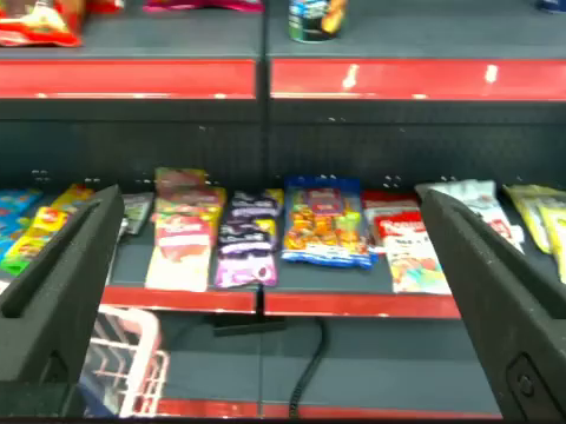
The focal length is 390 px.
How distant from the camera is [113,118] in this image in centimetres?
74.7

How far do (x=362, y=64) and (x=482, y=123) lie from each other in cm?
50.7

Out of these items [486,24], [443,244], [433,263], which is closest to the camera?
[443,244]

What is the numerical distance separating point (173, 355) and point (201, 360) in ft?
0.238

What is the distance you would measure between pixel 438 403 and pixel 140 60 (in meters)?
0.987

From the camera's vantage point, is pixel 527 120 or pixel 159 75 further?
pixel 527 120

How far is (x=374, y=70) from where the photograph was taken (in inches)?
15.74

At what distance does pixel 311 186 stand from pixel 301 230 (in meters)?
0.131

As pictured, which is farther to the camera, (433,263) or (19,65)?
(433,263)

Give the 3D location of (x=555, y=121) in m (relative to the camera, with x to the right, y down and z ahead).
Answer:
(0.529, -0.175, 0.801)

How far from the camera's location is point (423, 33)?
46.2 centimetres

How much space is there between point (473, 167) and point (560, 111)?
0.174 meters

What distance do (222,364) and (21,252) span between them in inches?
21.32

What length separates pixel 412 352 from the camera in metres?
1.032

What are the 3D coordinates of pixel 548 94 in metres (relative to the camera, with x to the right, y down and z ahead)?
(0.269, -0.119, 0.417)

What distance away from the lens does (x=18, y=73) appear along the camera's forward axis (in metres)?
0.394

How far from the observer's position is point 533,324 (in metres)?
0.083

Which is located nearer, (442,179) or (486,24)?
(486,24)

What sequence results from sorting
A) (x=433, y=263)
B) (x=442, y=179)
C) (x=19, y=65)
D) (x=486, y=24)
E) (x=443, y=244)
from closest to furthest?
(x=443, y=244), (x=19, y=65), (x=486, y=24), (x=433, y=263), (x=442, y=179)

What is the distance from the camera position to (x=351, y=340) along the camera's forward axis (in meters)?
1.039

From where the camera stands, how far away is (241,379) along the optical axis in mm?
939

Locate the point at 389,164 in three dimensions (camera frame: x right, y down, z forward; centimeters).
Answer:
(22.8, -10.1, 85.1)

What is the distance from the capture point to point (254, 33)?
0.457 meters
